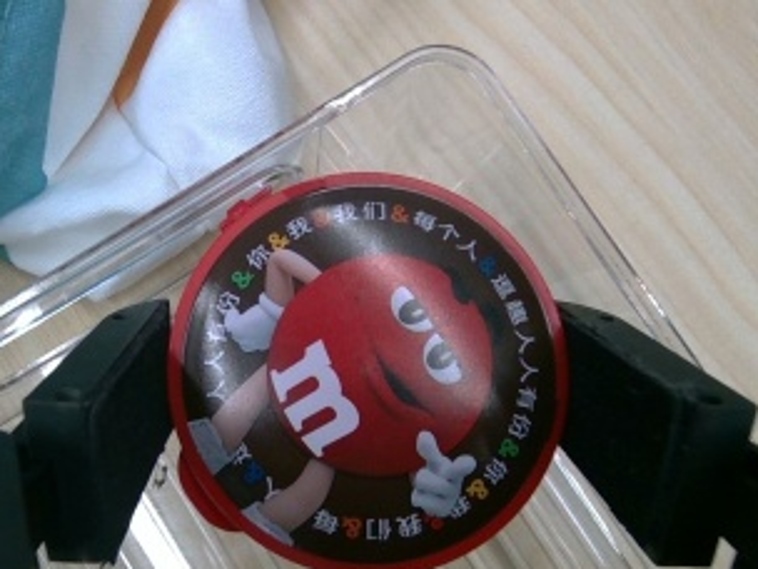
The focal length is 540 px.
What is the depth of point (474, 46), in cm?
18.1
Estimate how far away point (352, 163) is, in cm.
17.4
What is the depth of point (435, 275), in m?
0.076
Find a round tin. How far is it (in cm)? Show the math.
Location: (370, 365)
Opposite edges: (170, 374), (564, 374)
Size in pixels = 564 - 170 = 394 px
Actual size: about 5.6 cm
Depth = focal length * actual size / size in pixels = 540 * 5.6 / 394 = 7.7 cm
